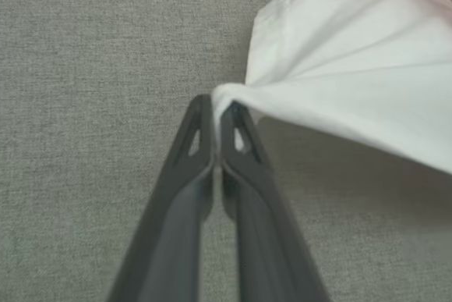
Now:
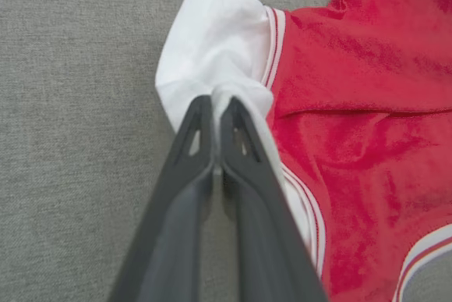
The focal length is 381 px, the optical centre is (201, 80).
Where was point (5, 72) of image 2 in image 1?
[244, 27]
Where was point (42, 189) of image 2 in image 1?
[285, 127]
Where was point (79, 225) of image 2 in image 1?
[319, 162]
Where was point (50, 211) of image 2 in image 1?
[294, 146]
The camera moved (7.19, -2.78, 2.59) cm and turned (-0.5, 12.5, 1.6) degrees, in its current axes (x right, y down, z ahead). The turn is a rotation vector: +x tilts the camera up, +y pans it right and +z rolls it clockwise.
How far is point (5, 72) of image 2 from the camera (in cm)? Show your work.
Same point in image 1: (244, 27)
Lens distortion: small
Corrected for the turn = (244, 27) rotated by (0.5, -12.5, -1.6) degrees = (159, 24)
Disparity in x = 159 - 5 = 154 px
Pixels from centre = 159 - 201 = -42 px
Depth = (focal length * move right - pixels from centre * move ahead) / disparity = (381 * 7.19 - (-42) * 2.59) / 154 = (2739.39 - (-108.78)) / 154 = 2848.17 / 154 = 18.5 cm
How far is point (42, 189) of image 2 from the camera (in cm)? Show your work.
Same point in image 1: (285, 127)
Lens distortion: small
Corrected for the turn = (285, 127) rotated by (0.5, -12.5, -1.6) degrees = (202, 121)
Disparity in x = 202 - 42 = 160 px
Pixels from centre = 202 - 201 = 1 px
Depth = (focal length * move right - pixels from centre * move ahead) / disparity = (381 * 7.19 - 1 * 2.59) / 160 = (2739.39 - 2.59) / 160 = 2736.8 / 160 = 17.1 cm
